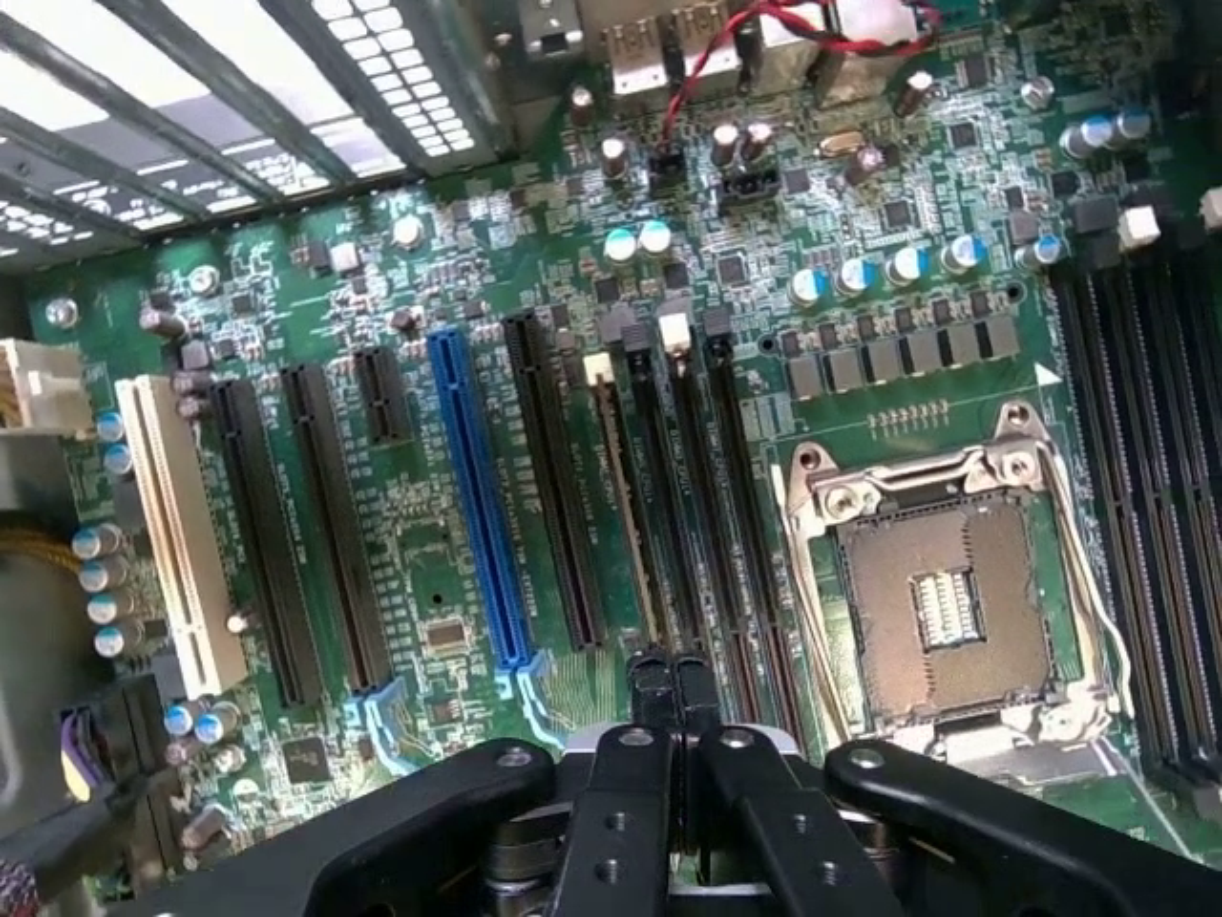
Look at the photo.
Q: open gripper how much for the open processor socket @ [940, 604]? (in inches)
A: Approx. 3.0 in
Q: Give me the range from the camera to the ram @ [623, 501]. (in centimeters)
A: Approx. 20.0 cm
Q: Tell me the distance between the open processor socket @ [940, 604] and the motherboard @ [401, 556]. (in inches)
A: Approx. 5.8 in
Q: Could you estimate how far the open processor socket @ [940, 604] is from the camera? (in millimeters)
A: Approx. 201 mm
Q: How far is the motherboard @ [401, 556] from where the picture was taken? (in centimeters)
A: Approx. 20.7 cm
